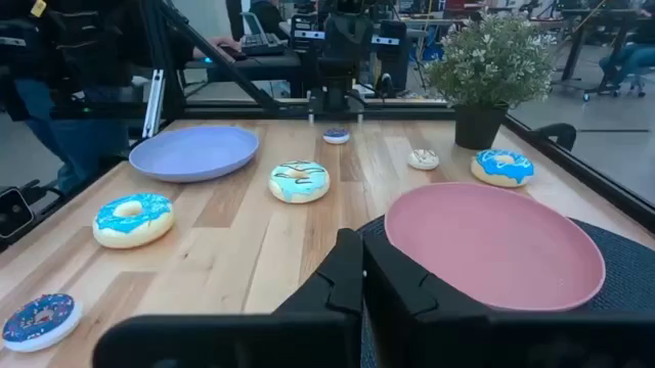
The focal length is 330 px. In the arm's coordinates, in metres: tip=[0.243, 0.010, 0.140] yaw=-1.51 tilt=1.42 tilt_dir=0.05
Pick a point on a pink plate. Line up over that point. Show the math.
Pink plate: pixel (501, 246)
Going straight down, the gripper lands: below the picture
Gap right in the picture: about 0.173 m
Gap up in the picture: about 0.179 m
Picture right, in the arm's axes = (cos(yaw), sin(yaw)) = (cos(-1.51), sin(-1.51)) = (0.061, -0.998)
Picture up, in the arm's axes = (-sin(yaw), cos(yaw)) = (0.998, 0.061)
Move = gap right * picture right + gap up * picture up = 0.173 * (0.061, -0.998) + 0.179 * (0.998, 0.061) = (0.189, -0.162) m
Target = tip + move = (0.243, 0.010) + (0.189, -0.162) = (0.432, -0.152) m
Length of the move = sqrt(0.189^2 + (-0.162)^2) = 0.249 m
Lined up before the move (within 0.02 m)? 0.249 >= 0.02, so no
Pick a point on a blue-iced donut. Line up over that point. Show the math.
Blue-iced donut: pixel (135, 219)
Going straight down, the gripper lands: below the picture
Gap right in the picture: about -0.209 m
Gap up in the picture: about 0.200 m
Picture right, in the arm's axes = (cos(yaw), sin(yaw)) = (cos(-1.51), sin(-1.51)) = (0.061, -0.998)
Picture up, in the arm's axes = (-sin(yaw), cos(yaw)) = (0.998, 0.061)
Move = gap right * picture right + gap up * picture up = -0.209 * (0.061, -0.998) + 0.200 * (0.998, 0.061) = (0.187, 0.221) m
Target = tip + move = (0.243, 0.010) + (0.187, 0.221) = (0.430, 0.231) m
Length of the move = sqrt(0.187^2 + 0.221^2) = 0.289 m
Lined up before the move (within 0.02 m)? 0.289 >= 0.02, so no
